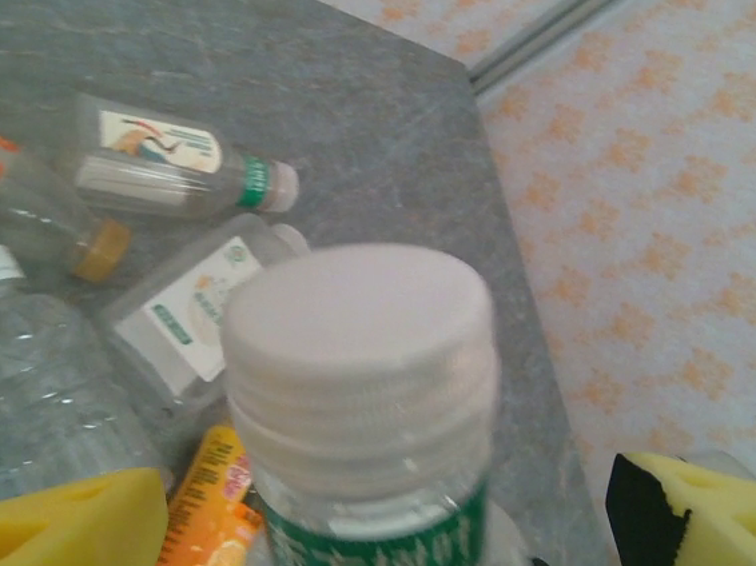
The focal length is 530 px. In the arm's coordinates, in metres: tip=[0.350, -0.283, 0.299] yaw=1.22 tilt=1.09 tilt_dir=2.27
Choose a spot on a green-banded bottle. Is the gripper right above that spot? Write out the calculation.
Green-banded bottle: pixel (178, 166)
Where the gripper would land: (30, 511)
Offset right in the image: about 0.023 m
Offset up in the image: about 0.207 m
Image right, in the arm's axes = (cos(yaw), sin(yaw)) = (cos(1.22), sin(1.22)) = (0.344, 0.939)
Image up, in the arm's axes = (-sin(yaw), cos(yaw)) = (-0.939, 0.344)
Move = offset right * image right + offset up * image up = 0.023 * (0.344, 0.939) + 0.207 * (-0.939, 0.344) = (-0.186, 0.093) m
Target = tip + move = (0.350, -0.283) + (-0.186, 0.093) = (0.164, -0.190) m
Length of the move = sqrt((-0.186)^2 + 0.093^2) = 0.208 m
Lined up (within 0.02 m)? 0.208 >= 0.02, so no
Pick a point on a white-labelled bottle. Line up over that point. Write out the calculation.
White-labelled bottle: pixel (190, 313)
Where the gripper would land: (30, 511)
Offset right in the image: about 0.049 m
Offset up in the image: about 0.113 m
Image right, in the arm's axes = (cos(yaw), sin(yaw)) = (cos(1.22), sin(1.22)) = (0.344, 0.939)
Image up, in the arm's axes = (-sin(yaw), cos(yaw)) = (-0.939, 0.344)
Move = offset right * image right + offset up * image up = 0.049 * (0.344, 0.939) + 0.113 * (-0.939, 0.344) = (-0.089, 0.085) m
Target = tip + move = (0.350, -0.283) + (-0.089, 0.085) = (0.261, -0.198) m
Length of the move = sqrt((-0.089)^2 + 0.085^2) = 0.123 m
Lined up before moving (within 0.02 m)? 0.123 >= 0.02, so no
